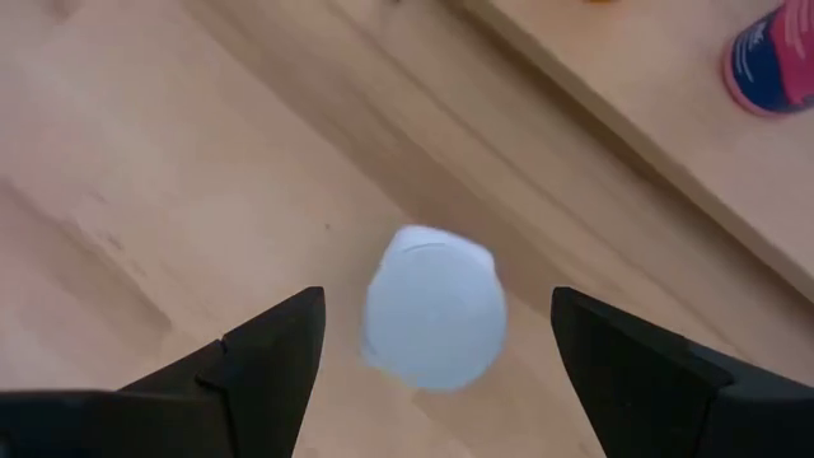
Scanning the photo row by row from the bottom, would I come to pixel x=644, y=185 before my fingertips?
No

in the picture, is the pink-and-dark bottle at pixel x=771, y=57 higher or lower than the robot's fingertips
Higher

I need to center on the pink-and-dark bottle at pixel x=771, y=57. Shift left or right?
Right

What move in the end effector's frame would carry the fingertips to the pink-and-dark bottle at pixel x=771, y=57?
Right 113 mm, up 62 mm, forward 53 mm

